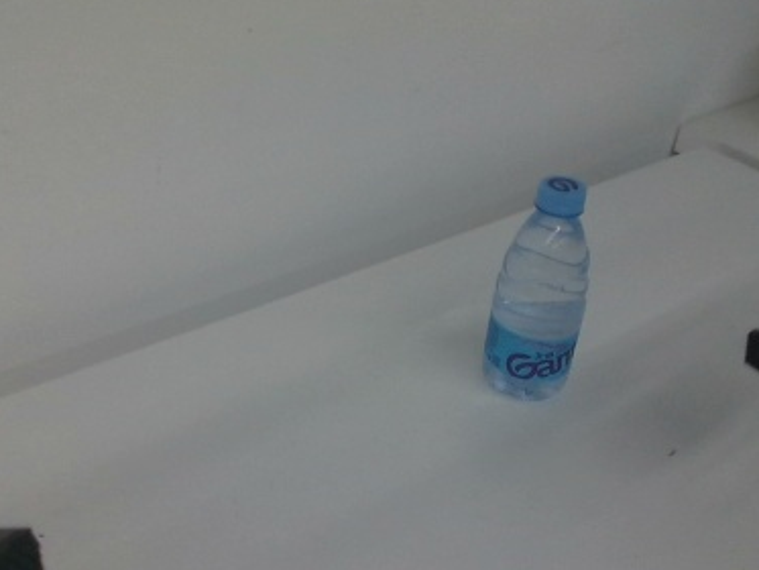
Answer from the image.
For this image, determine the depth of the bottle. No need to be exact. In this image, the depth of the bottle is roughly 24 in.
Can you estimate how long the bottle is? No need to be exact. End to end, the bottle spans about 6 in.
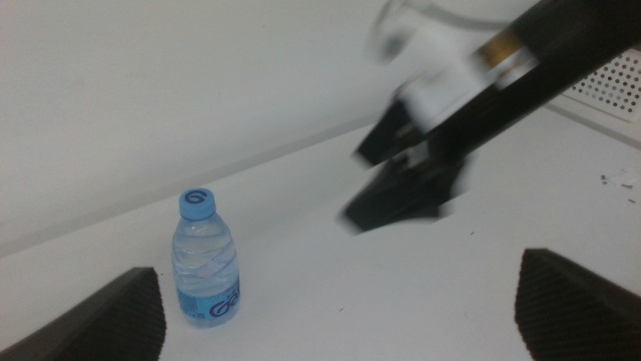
For this image, determine the depth of the bottle. No need to be exact. In this image, the depth of the bottle is roughly 17 in.
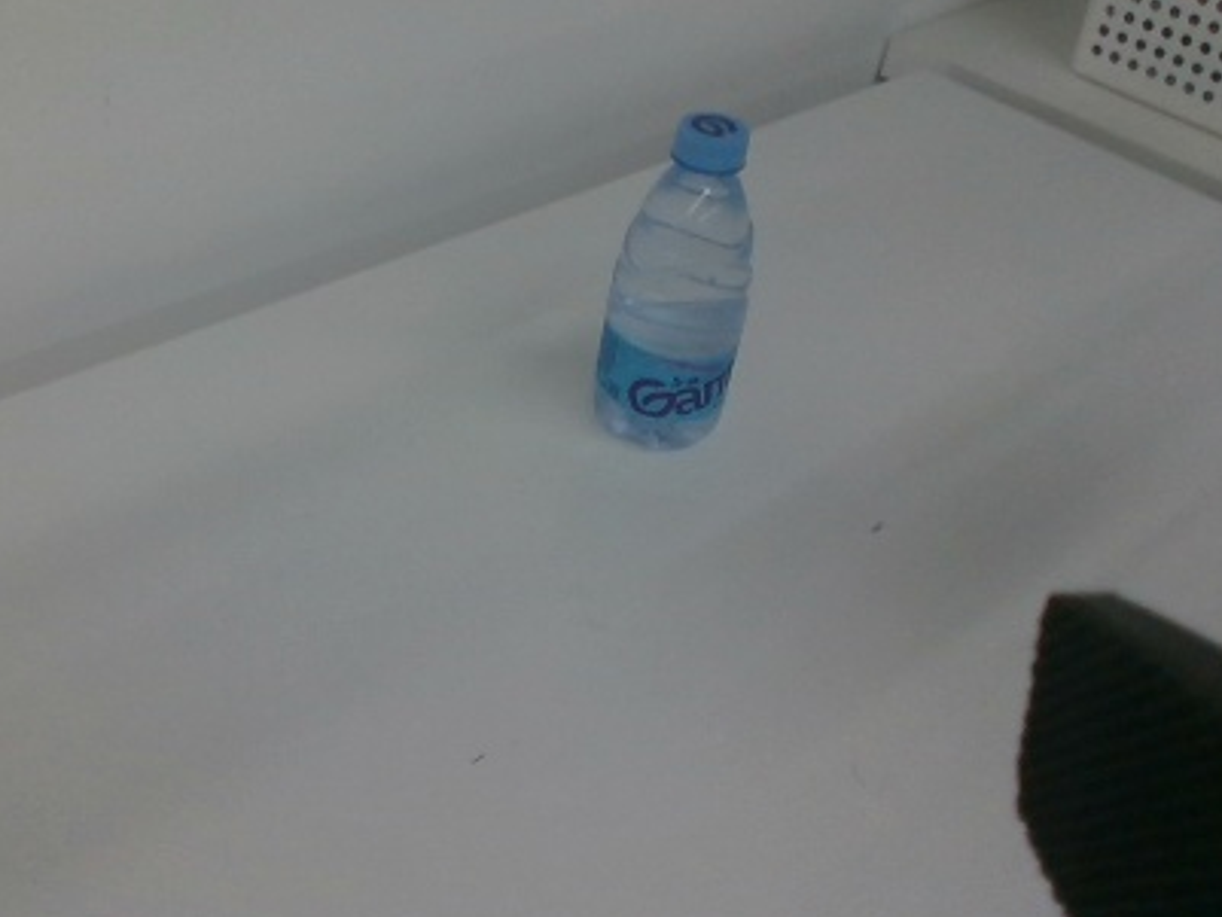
For this image, determine the depth of the bottle. No need to be exact. In this image, the depth of the bottle is roughly 24 in.
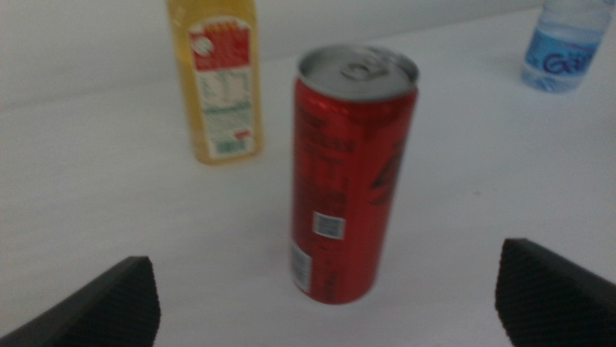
For this image, determine the depth of the bottle located at (574, 19). No need to be exact. In this image, the depth of the bottle located at (574, 19) is roughly 17 in.
